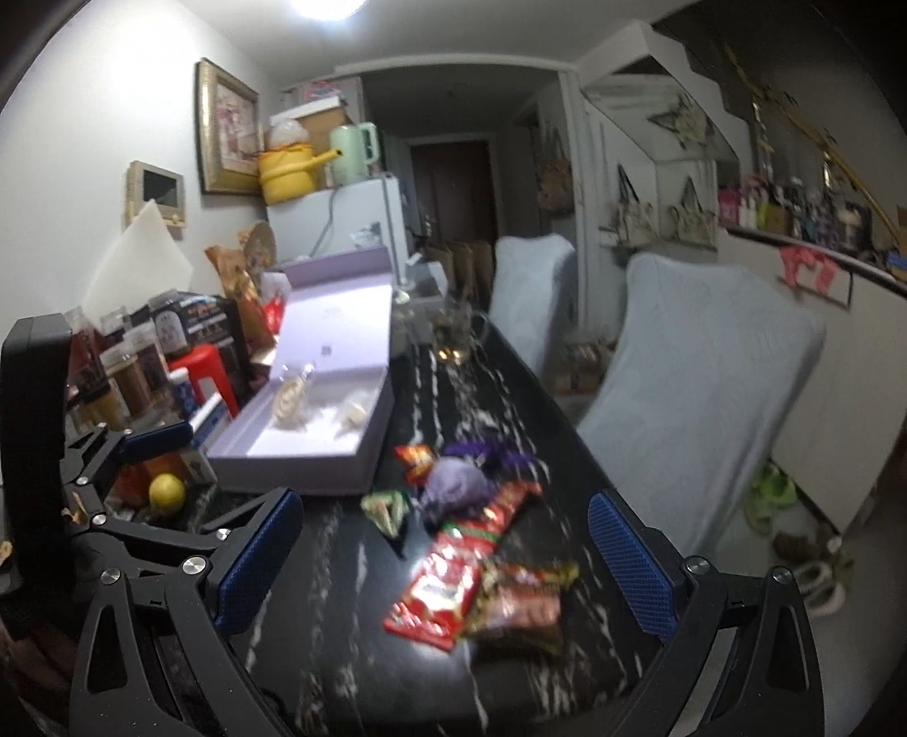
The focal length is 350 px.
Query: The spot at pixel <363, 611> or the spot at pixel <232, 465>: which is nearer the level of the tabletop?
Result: It's the spot at pixel <363, 611>.
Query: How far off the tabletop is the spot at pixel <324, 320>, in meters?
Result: It's 0.121 m up.
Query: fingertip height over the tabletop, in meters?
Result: The drop is 0.183 m.
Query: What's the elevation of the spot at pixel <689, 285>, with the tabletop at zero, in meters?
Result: Its height is 0.156 m.
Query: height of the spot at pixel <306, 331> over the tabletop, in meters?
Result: It's 0.110 m up.
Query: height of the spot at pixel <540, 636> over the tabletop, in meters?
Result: Its height is 0.033 m.
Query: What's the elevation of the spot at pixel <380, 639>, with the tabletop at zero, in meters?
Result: Its height is 0.000 m.
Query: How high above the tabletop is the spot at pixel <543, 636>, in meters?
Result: Its height is 0.033 m.
